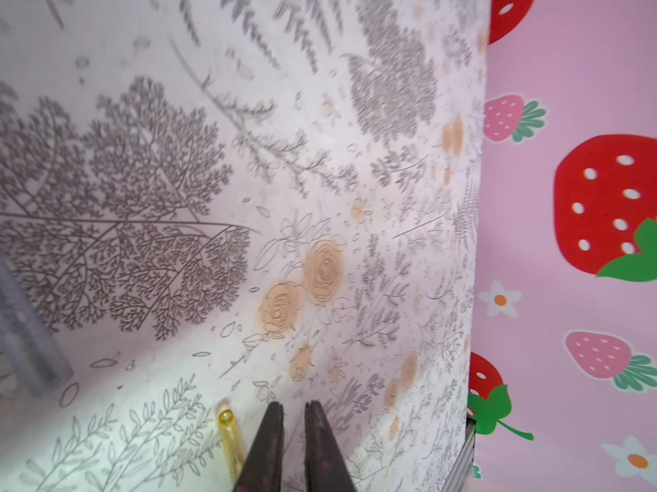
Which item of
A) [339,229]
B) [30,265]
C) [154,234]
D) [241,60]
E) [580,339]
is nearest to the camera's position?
[30,265]

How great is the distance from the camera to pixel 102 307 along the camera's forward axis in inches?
3.22

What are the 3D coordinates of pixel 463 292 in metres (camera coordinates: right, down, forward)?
(0.190, 0.064, 0.416)

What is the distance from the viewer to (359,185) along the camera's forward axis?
19.3 centimetres

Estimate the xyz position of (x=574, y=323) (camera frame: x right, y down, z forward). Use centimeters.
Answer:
(35.6, 10.7, 44.3)

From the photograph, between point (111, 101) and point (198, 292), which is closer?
point (111, 101)

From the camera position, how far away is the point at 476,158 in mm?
411

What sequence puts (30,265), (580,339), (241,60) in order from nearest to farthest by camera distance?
(30,265)
(241,60)
(580,339)

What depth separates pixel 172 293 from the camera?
0.099 m

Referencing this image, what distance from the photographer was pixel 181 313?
4.03 inches

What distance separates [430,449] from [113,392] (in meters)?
0.392

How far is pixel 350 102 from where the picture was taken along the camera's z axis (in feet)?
0.588

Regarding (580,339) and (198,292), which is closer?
(198,292)

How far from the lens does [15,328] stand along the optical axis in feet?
0.212

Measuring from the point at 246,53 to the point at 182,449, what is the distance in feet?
0.521

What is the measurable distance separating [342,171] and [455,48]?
23.9 cm

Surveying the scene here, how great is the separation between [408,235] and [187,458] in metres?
0.220

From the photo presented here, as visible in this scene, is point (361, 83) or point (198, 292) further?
point (361, 83)

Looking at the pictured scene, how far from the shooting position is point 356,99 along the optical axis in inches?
7.20

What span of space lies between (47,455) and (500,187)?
554 millimetres

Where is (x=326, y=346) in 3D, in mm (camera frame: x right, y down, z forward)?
(-2, 61, 176)

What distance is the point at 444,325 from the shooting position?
1.187ft

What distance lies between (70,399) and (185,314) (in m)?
0.041
